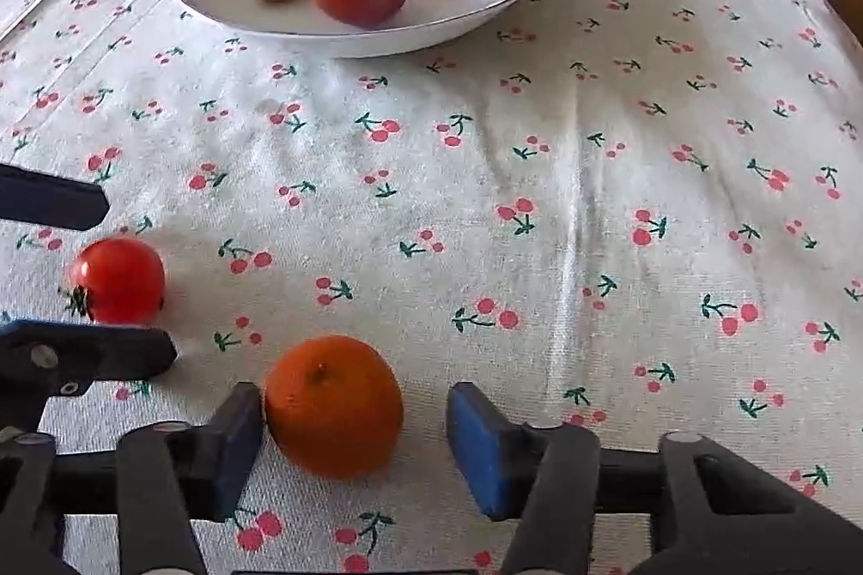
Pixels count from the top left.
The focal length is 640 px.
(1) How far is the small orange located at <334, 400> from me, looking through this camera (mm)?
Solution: about 127 mm
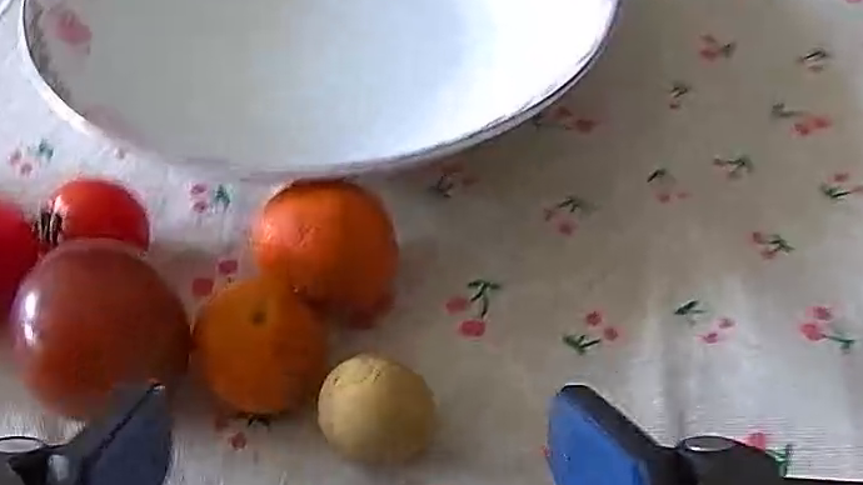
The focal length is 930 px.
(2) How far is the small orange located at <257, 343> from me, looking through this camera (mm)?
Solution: about 199 mm
